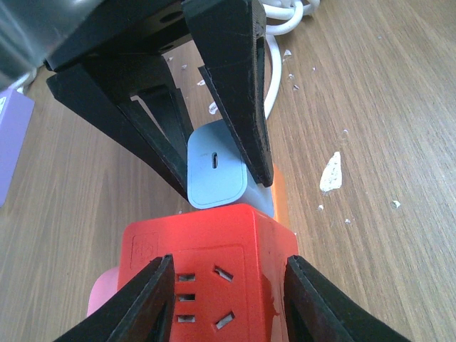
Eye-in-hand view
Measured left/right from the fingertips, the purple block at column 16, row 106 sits 27.9 centimeters to the left.
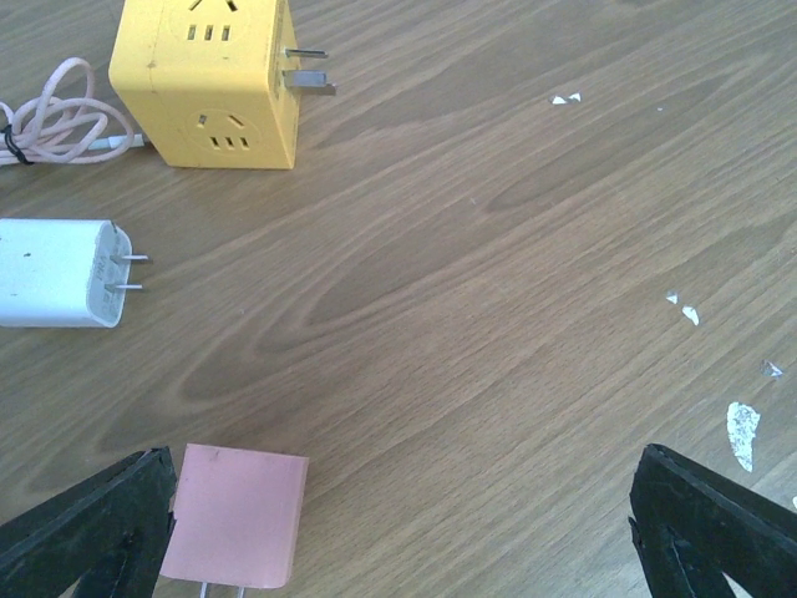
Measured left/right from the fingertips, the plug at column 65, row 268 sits 12.8 centimeters to the left.
